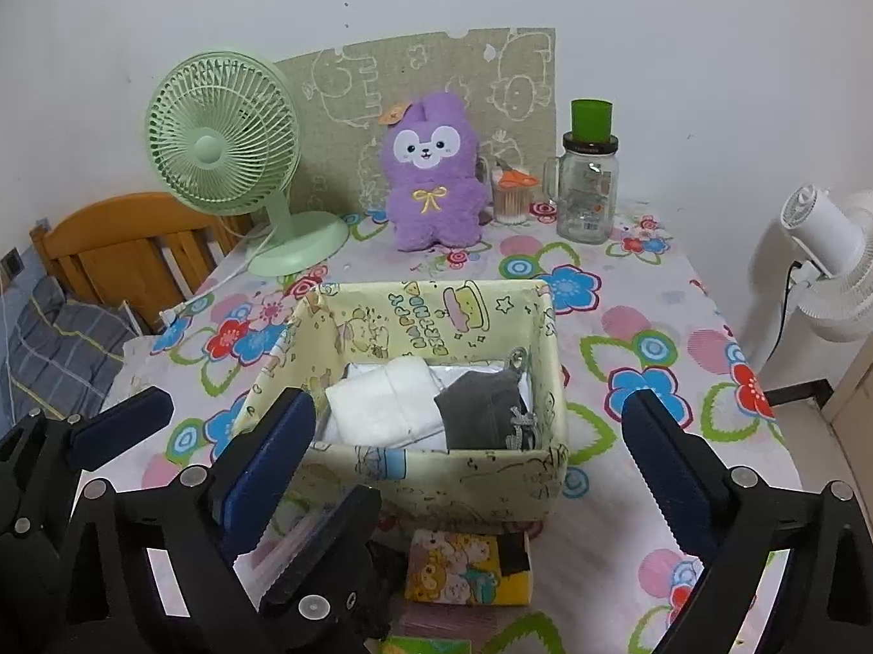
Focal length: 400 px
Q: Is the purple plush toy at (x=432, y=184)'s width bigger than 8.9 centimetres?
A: Yes
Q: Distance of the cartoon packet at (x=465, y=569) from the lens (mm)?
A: 191 millimetres
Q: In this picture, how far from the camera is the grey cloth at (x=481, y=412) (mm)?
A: 255 millimetres
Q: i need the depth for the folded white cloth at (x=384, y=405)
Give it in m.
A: 0.289 metres
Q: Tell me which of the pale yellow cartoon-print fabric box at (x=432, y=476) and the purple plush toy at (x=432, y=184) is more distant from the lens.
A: The purple plush toy
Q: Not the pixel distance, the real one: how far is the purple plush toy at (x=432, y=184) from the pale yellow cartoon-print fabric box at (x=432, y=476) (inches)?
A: 15.2 inches
